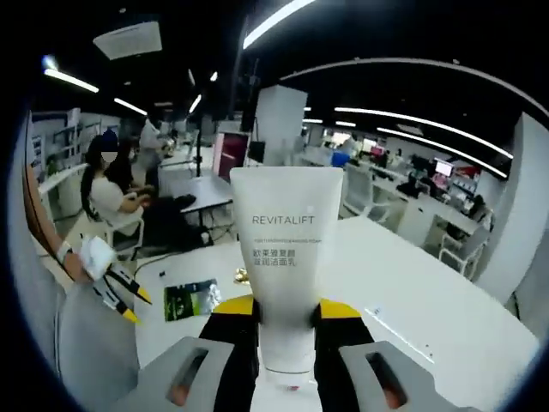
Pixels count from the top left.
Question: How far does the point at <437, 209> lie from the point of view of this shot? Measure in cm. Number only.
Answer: 174.7

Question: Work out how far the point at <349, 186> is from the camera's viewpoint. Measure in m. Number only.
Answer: 2.007

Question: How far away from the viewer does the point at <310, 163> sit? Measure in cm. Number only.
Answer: 317.6

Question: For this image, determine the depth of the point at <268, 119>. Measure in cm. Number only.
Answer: 411.1

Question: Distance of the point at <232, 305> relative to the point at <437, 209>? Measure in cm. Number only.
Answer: 260.5

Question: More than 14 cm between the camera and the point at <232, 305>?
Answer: no

